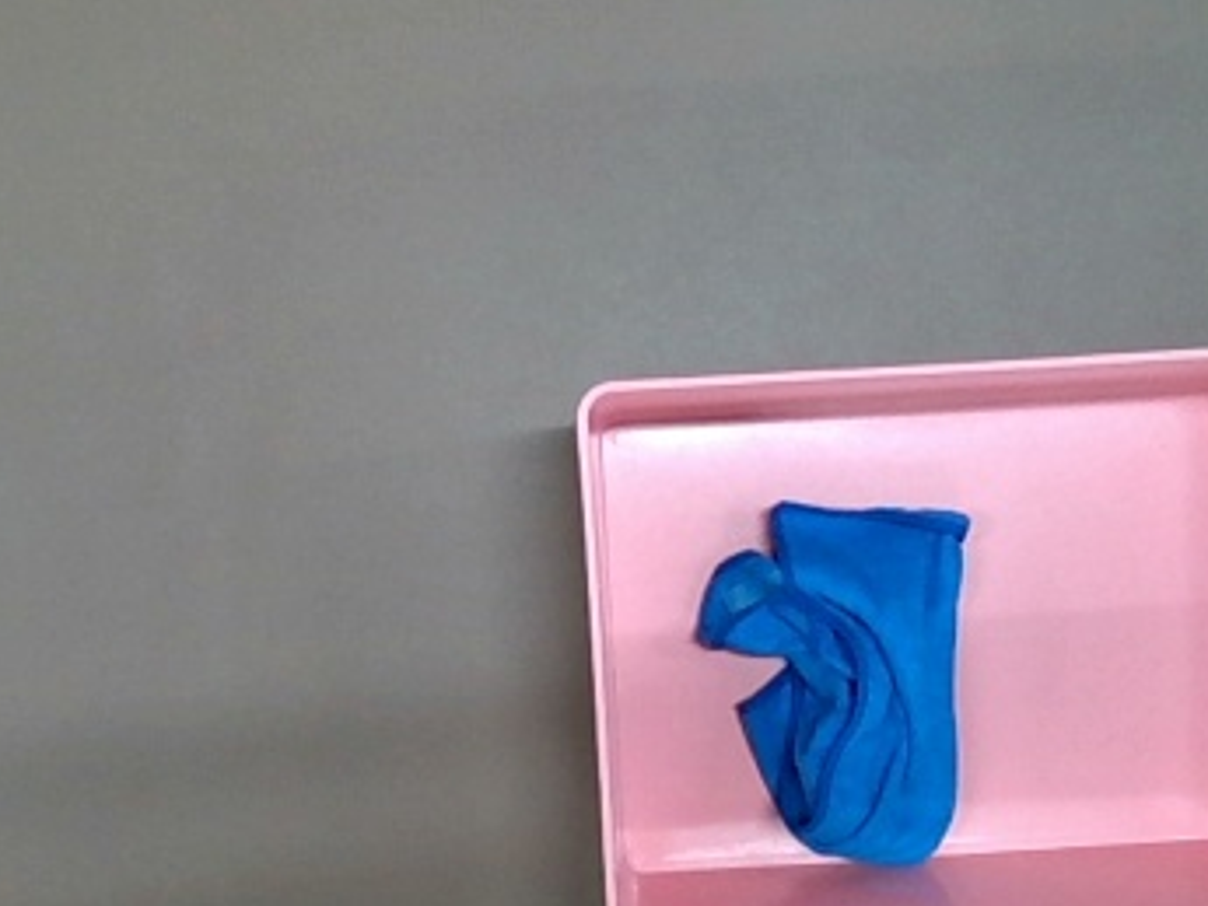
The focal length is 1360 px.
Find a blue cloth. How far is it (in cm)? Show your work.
Position in the image: (852, 596)
Edges: (819, 852), (836, 513)
Size in the image = √((836 − 819)² + (852 − 513)²) = 339 px
Real size ≈ 15.9 cm
Distance = focal length × real size ÷ size in the image = 1360 × 15.9 ÷ 339 = 63.8 cm
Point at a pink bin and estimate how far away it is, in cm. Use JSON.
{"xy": [1171, 554], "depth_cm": 63.8}
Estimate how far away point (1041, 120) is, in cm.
61.4
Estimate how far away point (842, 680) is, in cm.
62.1
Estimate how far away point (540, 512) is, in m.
0.641
